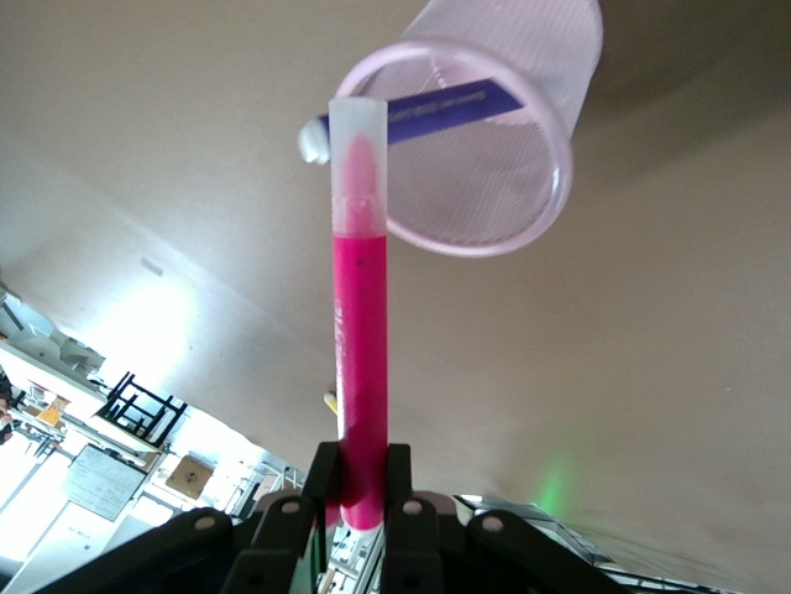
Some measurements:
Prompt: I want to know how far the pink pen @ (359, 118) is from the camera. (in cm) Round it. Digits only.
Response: 12

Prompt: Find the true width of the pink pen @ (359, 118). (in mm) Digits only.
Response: 14

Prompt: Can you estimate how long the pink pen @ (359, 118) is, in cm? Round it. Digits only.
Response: 12

